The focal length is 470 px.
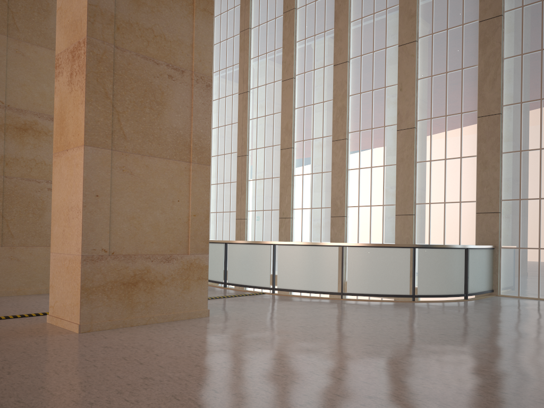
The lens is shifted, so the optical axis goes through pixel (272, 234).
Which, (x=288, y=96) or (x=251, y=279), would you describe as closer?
(x=251, y=279)

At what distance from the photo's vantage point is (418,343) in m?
8.48

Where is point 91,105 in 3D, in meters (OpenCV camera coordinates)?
(-3.43, -2.45, 8.92)

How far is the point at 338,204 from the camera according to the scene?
70.2 feet

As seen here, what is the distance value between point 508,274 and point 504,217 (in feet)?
6.68

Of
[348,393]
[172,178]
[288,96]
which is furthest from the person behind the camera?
[288,96]

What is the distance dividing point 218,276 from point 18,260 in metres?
6.74

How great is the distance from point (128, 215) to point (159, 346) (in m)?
3.00

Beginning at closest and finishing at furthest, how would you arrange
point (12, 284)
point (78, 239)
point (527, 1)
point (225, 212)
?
1. point (78, 239)
2. point (12, 284)
3. point (527, 1)
4. point (225, 212)

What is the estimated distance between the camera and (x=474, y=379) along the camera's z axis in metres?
6.31

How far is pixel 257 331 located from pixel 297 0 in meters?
19.8

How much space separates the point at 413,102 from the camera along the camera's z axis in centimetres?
1894

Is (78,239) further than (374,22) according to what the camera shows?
No

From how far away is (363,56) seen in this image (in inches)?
819

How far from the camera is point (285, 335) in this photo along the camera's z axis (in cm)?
896

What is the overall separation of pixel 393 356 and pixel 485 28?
1460cm

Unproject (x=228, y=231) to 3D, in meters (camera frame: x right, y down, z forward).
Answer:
(-2.48, -0.20, 26.90)

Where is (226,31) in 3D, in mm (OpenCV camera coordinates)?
(-2649, -11883, 27418)

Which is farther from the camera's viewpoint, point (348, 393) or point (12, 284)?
point (12, 284)

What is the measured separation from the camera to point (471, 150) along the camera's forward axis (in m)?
17.4

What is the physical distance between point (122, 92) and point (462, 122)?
1317 centimetres

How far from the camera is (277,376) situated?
20.4 feet

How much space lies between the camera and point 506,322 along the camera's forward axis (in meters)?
11.0
